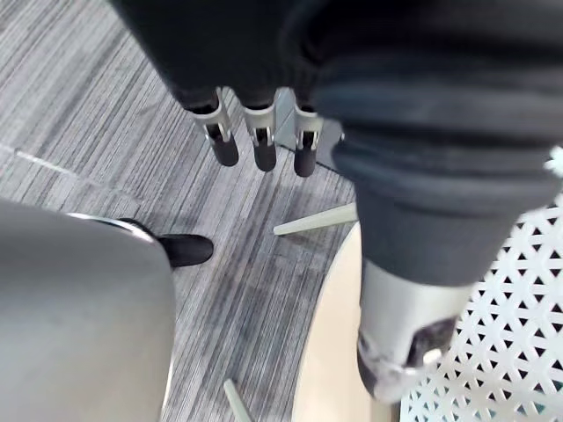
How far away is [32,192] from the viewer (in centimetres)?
48.6

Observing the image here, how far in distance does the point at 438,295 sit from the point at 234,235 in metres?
0.54

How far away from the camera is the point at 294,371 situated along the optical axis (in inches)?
22.61

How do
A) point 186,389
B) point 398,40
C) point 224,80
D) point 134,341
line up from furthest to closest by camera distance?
point 186,389
point 134,341
point 224,80
point 398,40

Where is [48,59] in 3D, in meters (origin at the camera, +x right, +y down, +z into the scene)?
(-0.485, -0.325, 0.535)

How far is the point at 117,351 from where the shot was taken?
11.3 cm

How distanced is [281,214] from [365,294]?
0.55 m

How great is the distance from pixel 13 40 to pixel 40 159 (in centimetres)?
26.3

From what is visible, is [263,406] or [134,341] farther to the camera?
[263,406]

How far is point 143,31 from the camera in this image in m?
0.06

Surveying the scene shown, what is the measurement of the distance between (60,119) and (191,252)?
368 mm

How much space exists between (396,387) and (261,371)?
1.831 ft

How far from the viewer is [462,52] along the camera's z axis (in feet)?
0.12

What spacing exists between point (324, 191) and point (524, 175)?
62.8 cm

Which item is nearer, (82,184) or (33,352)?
(33,352)

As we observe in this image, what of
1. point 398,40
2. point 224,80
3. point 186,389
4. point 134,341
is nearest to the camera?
point 398,40

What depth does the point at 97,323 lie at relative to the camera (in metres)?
0.11

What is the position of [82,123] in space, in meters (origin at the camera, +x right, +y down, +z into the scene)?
(-0.410, -0.192, 0.531)

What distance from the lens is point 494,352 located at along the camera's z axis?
6.96 inches

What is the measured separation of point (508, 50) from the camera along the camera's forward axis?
34 mm

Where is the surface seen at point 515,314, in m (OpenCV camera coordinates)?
(0.149, 0.062, 0.176)

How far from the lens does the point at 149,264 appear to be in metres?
0.14

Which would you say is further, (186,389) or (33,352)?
(186,389)
